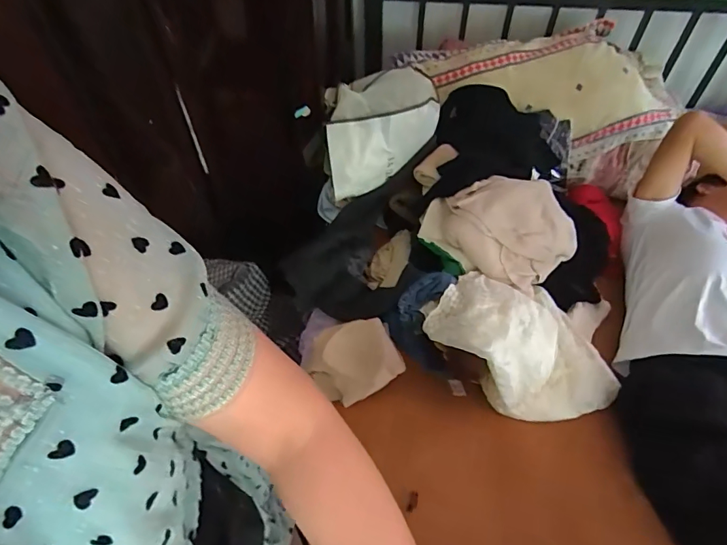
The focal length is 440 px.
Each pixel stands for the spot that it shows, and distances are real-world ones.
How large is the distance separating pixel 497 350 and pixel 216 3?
108.7 cm

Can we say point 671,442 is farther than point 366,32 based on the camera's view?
No

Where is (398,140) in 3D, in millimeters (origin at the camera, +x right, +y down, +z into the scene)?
(83, -315, 1041)

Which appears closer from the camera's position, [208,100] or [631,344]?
[631,344]

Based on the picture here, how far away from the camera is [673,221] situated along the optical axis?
110.4 centimetres

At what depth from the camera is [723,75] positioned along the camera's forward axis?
5.697ft

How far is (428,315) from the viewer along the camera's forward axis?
92.7cm

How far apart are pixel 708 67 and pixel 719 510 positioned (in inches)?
61.02

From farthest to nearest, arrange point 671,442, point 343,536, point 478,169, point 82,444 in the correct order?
1. point 478,169
2. point 671,442
3. point 343,536
4. point 82,444

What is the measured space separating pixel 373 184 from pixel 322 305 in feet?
1.07

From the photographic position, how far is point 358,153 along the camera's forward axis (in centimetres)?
103.4

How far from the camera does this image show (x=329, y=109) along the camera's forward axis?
118.0 centimetres

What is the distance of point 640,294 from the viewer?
101.4 cm

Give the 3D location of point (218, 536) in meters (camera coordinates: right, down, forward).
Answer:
(-0.141, 0.258, 0.426)

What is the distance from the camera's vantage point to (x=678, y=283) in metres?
0.96

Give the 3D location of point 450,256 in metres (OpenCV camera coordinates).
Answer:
(0.198, -0.037, 0.999)

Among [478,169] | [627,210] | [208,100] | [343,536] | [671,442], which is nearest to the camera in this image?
[343,536]

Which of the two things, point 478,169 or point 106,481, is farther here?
point 478,169

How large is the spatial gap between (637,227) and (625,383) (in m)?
0.47

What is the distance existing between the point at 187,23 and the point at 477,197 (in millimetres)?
894

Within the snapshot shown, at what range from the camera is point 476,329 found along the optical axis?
0.83 metres

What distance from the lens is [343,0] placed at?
1.19 meters

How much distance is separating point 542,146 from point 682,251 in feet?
1.47
